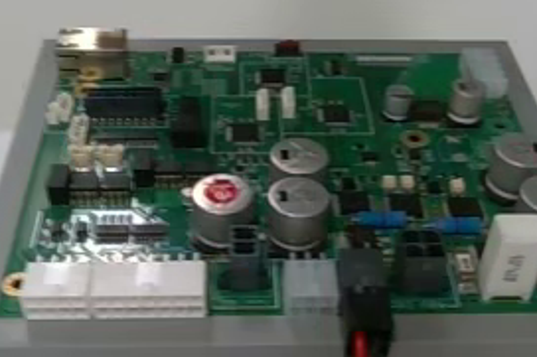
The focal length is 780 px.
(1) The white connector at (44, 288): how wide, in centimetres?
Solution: ~1.8 centimetres
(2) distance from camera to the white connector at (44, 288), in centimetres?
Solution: ~21.2 centimetres
